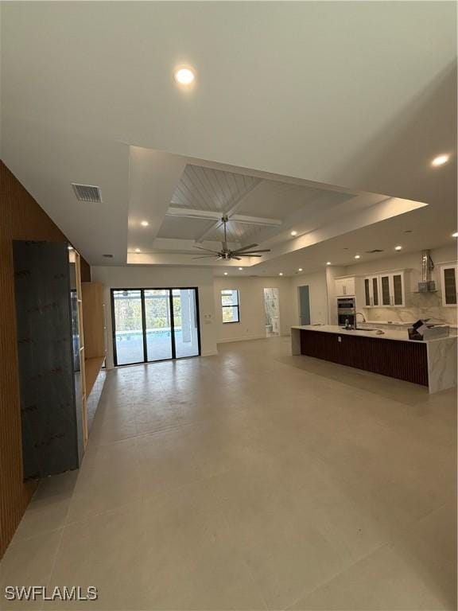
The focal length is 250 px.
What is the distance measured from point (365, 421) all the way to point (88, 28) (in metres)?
4.17

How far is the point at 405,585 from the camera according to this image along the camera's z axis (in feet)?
4.55

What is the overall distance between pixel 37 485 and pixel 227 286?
342 inches

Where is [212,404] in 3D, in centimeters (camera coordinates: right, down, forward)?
(-26, 161, 407)

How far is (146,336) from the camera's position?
24.6 ft

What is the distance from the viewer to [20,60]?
48.1 inches

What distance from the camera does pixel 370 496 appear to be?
6.61 feet

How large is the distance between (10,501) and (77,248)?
4.20m

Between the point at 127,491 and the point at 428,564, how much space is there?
7.31 ft

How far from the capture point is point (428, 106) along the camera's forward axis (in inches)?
67.1

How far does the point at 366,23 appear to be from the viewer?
1.17m

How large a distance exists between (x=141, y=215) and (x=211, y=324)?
4.85 m

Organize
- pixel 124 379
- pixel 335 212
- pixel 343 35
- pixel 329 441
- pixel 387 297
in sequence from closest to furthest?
pixel 343 35 → pixel 329 441 → pixel 335 212 → pixel 124 379 → pixel 387 297

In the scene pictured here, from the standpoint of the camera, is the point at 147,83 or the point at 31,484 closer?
the point at 147,83

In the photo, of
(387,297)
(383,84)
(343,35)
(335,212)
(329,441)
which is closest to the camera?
(343,35)

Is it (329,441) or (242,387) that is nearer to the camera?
(329,441)

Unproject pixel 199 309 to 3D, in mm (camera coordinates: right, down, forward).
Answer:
(-943, 142, 8148)

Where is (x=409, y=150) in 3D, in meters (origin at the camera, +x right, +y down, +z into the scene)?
(1.60, -1.37, 2.22)

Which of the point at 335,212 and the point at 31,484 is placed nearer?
the point at 31,484

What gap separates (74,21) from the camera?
1069 millimetres

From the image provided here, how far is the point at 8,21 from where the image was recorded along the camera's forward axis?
1054 millimetres

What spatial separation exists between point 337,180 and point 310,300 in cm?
840

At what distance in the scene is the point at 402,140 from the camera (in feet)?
6.78
